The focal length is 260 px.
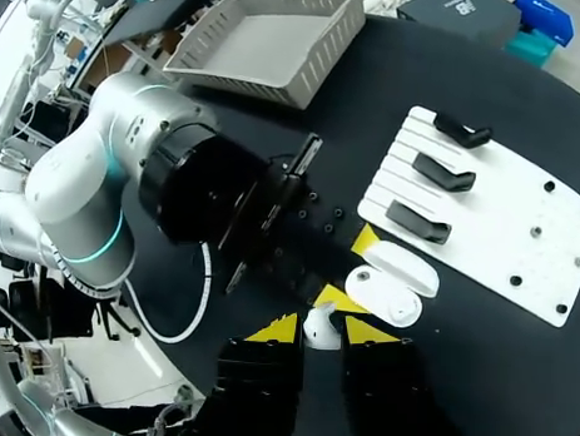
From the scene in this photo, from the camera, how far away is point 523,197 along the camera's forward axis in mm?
210

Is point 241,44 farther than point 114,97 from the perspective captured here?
Yes

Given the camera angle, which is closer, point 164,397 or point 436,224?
point 436,224

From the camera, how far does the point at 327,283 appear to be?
0.163m

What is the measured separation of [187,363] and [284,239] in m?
0.343

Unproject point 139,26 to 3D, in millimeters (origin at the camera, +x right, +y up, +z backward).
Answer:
(-810, 959, -924)

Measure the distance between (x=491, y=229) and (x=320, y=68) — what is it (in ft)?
1.008

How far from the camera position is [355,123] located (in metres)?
0.324

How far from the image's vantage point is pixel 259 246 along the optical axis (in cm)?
18.4

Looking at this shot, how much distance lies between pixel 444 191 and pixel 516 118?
0.159 m

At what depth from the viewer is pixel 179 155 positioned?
12.3 cm

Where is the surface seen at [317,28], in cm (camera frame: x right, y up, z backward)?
(3.9, 34.8, -39.2)

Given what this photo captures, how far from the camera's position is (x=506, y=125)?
23.5cm

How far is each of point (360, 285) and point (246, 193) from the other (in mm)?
97

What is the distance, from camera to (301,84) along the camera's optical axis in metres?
0.317

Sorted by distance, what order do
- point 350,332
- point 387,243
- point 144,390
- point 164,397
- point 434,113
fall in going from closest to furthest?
point 350,332, point 387,243, point 434,113, point 164,397, point 144,390

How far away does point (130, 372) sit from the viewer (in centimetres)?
156.2

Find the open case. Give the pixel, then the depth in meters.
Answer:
[391, 283], 0.141 meters
